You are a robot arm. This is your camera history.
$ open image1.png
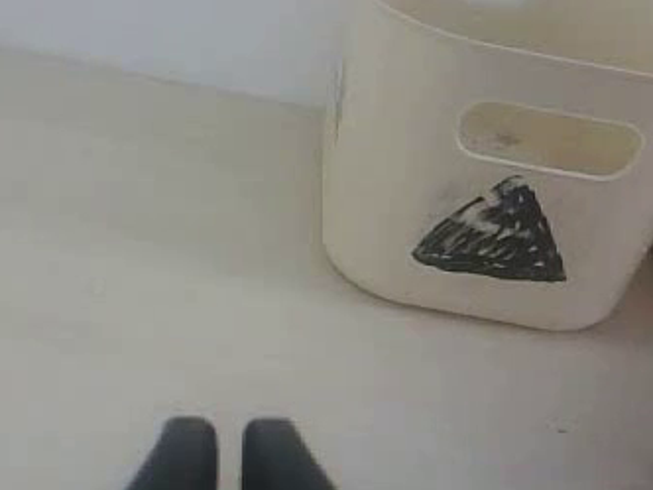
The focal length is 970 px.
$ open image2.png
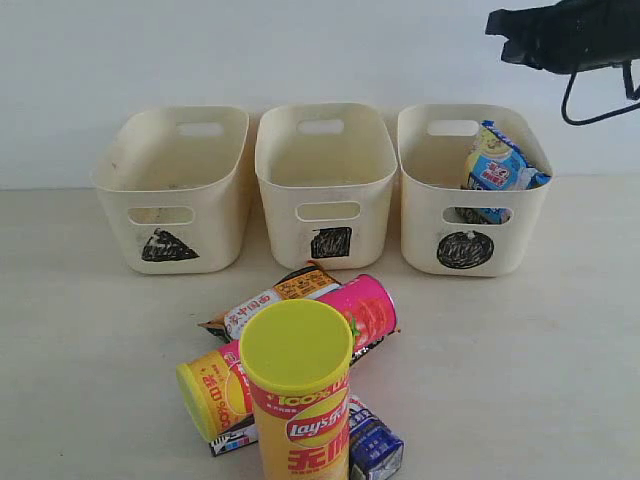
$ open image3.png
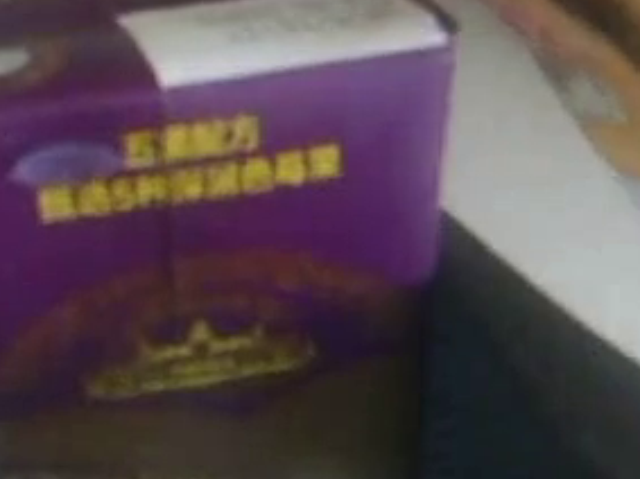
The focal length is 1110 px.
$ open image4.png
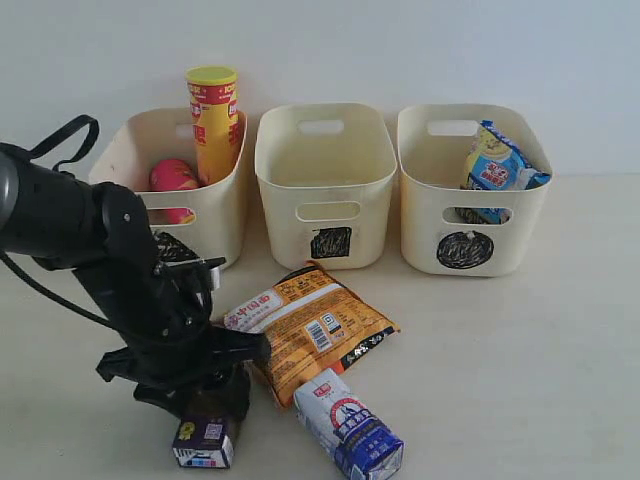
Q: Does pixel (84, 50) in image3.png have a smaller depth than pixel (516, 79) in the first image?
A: yes
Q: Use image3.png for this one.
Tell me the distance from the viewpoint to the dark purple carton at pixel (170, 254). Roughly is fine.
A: 10 cm
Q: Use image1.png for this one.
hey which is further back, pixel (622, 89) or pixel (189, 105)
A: pixel (189, 105)
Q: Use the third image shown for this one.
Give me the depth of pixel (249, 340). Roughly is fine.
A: 10 cm
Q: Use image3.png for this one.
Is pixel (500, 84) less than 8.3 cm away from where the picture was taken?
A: no
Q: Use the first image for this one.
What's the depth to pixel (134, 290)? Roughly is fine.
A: 46 cm
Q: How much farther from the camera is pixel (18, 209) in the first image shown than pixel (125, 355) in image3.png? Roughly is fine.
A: 40 cm
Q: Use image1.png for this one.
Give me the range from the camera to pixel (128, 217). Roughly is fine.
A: 52 cm
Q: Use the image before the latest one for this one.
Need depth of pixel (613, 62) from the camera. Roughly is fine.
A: 11 cm
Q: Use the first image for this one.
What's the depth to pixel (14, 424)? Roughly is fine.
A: 37 cm
